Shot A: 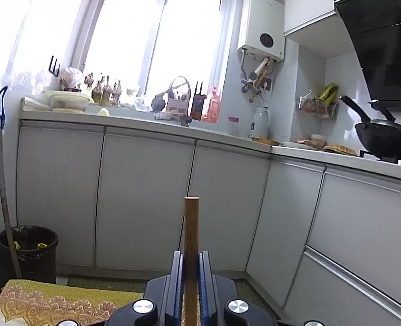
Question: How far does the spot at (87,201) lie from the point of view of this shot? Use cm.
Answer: It's roughly 95.7cm from the lens.

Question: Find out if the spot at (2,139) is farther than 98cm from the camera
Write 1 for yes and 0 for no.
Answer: 0

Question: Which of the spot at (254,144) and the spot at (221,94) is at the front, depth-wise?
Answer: The closer one is the spot at (254,144).

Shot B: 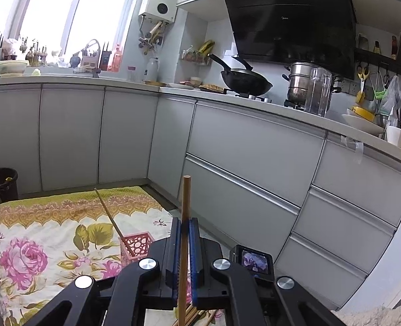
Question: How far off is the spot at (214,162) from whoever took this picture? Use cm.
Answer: Close to 106.6cm.

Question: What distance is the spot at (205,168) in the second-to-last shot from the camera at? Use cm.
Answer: Looks like 110.4cm.

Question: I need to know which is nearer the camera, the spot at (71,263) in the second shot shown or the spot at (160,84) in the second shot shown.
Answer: It looks like the spot at (71,263) in the second shot shown is nearer.

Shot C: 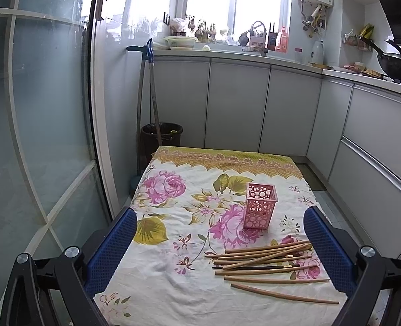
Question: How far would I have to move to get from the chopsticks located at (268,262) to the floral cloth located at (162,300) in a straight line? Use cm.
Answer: roughly 24.3cm

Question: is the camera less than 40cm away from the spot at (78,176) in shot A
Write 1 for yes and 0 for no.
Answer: 0

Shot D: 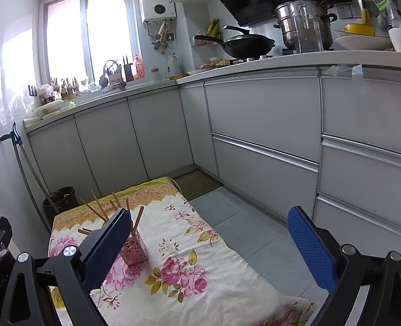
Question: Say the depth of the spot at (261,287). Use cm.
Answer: Estimated at 34.0cm.

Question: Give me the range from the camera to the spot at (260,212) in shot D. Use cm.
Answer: That's 102.2cm.

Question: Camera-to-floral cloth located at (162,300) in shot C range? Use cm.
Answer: Somewhere near 31.6cm.

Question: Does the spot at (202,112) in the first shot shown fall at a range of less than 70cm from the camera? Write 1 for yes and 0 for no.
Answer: 0

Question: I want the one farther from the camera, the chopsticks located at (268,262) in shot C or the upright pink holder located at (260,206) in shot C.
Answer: The more distant is the upright pink holder.

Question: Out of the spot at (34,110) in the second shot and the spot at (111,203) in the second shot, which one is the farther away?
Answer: The spot at (34,110) in the second shot is the more distant one.

